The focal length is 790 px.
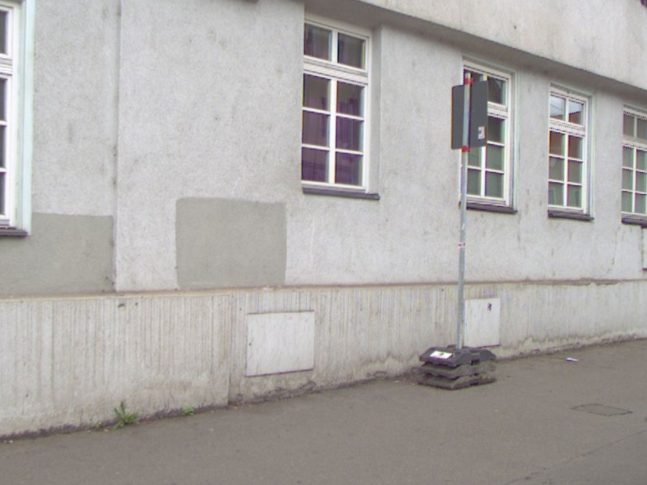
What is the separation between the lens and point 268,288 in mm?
6876

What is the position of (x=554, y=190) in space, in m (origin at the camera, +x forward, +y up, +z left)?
(10.72, 0.65, -2.99)

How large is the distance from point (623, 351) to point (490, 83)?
378 centimetres

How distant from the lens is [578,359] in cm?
983

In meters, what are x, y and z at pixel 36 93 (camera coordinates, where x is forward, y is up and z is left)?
(5.46, 1.03, 2.06)

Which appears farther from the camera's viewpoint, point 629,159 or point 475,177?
point 629,159

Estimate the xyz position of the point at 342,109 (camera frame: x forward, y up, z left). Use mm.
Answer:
(8233, 1323, -183)

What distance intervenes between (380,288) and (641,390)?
268 cm

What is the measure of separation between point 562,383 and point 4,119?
19.0 feet

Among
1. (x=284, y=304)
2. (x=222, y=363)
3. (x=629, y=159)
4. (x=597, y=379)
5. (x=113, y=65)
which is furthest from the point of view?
(x=629, y=159)

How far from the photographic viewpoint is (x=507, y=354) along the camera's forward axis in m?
9.61

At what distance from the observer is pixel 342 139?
8.29 m

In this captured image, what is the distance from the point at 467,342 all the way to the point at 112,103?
4.37 metres

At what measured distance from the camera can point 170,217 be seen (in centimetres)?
624

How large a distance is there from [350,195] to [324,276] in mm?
842

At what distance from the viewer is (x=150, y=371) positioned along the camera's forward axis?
592 cm

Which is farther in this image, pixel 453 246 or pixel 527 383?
pixel 453 246

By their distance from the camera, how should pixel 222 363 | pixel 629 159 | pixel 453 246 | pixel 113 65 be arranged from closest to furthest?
pixel 113 65
pixel 222 363
pixel 453 246
pixel 629 159

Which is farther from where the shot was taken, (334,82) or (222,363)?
(334,82)

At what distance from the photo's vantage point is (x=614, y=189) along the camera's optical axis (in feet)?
38.7

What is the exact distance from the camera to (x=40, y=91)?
216 inches

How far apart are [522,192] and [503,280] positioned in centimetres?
118

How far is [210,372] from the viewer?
633 centimetres
